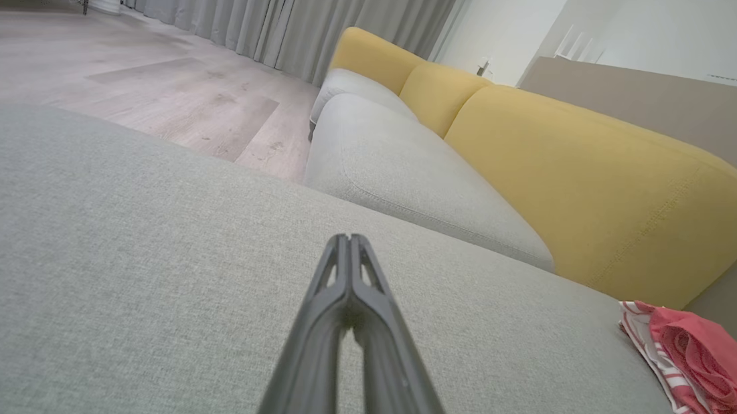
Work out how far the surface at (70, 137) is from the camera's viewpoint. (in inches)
About 11.4 inches from the camera.

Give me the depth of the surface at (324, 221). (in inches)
That's 13.5 inches.

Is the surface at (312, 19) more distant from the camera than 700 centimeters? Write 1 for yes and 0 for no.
0

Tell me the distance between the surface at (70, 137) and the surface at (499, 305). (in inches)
Around 18.0 inches.

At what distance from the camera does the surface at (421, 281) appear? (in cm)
That's 31.6 centimeters.

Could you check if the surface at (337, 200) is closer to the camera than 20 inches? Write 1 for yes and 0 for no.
1

